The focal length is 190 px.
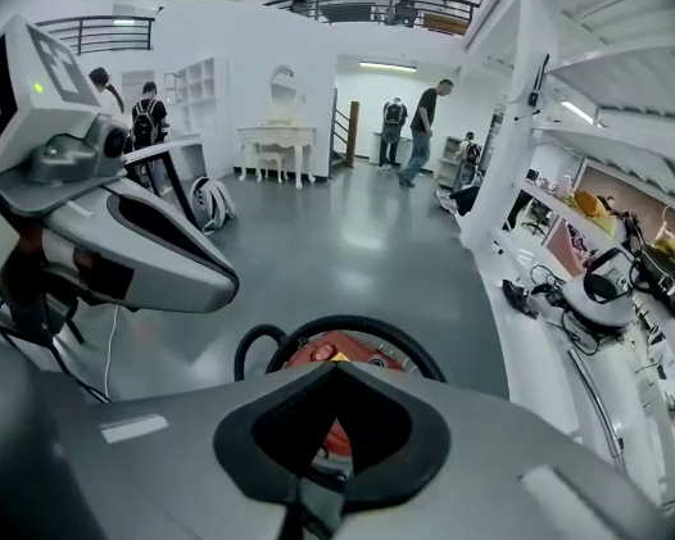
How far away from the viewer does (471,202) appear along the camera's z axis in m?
2.081

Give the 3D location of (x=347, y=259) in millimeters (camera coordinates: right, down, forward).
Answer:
(66, -70, 1330)

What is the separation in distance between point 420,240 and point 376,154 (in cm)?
352.7

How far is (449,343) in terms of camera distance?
88.2 centimetres

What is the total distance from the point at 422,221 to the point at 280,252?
1.521m

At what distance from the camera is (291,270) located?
1.204m

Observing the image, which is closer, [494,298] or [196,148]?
[494,298]

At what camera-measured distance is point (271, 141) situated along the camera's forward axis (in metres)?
2.058

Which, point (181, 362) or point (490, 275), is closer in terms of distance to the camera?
point (181, 362)

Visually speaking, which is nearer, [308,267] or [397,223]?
[308,267]

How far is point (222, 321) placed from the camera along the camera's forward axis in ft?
2.878

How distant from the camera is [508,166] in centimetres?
105.0

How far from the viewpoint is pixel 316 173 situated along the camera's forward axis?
260.3cm

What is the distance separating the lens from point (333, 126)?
2263mm

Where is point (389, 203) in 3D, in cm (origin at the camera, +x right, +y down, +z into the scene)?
(64.3, -82.2, 227.5)

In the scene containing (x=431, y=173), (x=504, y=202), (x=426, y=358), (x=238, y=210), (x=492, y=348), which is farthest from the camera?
(x=431, y=173)

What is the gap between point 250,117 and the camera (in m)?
2.207

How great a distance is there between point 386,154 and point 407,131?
80.1 centimetres

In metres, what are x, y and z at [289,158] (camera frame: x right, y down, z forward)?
(-0.674, -1.557, 2.437)

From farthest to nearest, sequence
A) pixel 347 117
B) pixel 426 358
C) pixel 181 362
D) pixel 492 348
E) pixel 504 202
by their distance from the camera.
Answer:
pixel 347 117
pixel 504 202
pixel 492 348
pixel 181 362
pixel 426 358

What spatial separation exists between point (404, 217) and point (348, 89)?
150.81 inches

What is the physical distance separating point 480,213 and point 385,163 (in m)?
3.286

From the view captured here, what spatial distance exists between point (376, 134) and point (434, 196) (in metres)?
2.315
